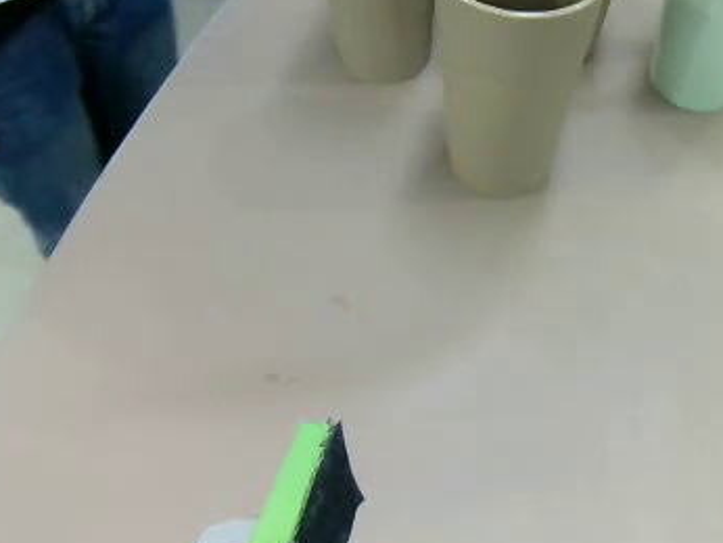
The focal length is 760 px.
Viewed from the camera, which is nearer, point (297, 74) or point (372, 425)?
point (372, 425)

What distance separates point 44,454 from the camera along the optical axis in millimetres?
403

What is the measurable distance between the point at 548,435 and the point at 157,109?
349mm

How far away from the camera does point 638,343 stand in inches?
16.02

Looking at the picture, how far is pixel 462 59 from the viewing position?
366mm

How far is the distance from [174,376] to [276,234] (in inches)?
4.25

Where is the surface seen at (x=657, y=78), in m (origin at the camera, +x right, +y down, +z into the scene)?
(0.206, -0.135, 0.490)

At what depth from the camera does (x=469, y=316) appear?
0.426 metres

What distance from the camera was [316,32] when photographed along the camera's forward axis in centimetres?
55.4

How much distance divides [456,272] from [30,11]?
49.1 cm

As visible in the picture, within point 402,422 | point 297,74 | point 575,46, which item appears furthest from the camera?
point 297,74

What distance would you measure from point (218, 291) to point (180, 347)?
4.1 centimetres

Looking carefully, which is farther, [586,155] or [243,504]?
[586,155]

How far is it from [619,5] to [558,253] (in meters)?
0.240

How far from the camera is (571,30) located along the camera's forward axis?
33.3cm

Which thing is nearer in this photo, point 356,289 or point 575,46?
point 575,46

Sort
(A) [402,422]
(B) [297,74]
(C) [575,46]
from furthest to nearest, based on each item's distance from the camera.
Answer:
(B) [297,74] → (A) [402,422] → (C) [575,46]

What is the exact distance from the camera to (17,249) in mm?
1603

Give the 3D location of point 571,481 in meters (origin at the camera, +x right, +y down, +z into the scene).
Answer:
(0.106, 0.110, 0.372)

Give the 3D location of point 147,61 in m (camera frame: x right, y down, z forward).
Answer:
(-0.260, -0.243, 0.857)

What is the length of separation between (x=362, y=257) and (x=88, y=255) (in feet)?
0.584

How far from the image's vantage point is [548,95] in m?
0.377

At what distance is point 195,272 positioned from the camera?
0.456 meters
